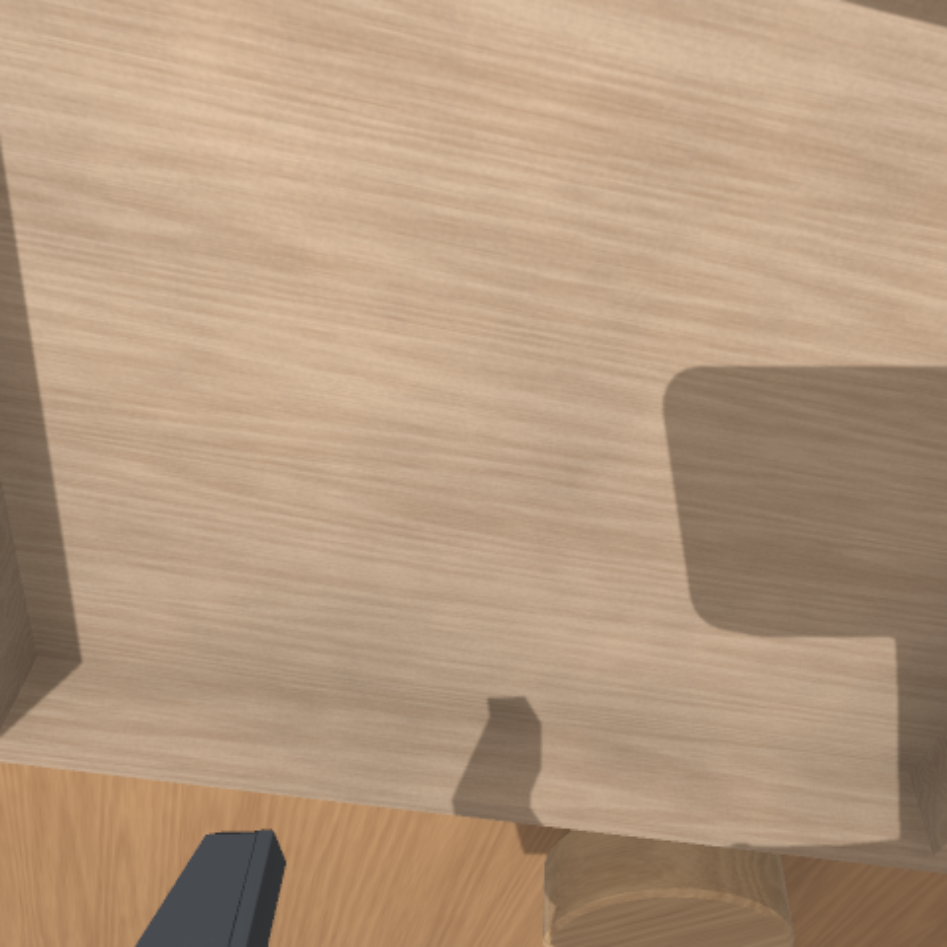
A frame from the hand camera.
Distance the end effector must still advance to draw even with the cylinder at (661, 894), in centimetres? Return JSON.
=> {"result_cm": 5.1}
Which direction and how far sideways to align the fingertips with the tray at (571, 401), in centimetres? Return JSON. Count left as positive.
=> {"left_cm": 1.0}
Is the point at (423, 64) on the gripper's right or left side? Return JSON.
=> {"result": "left"}
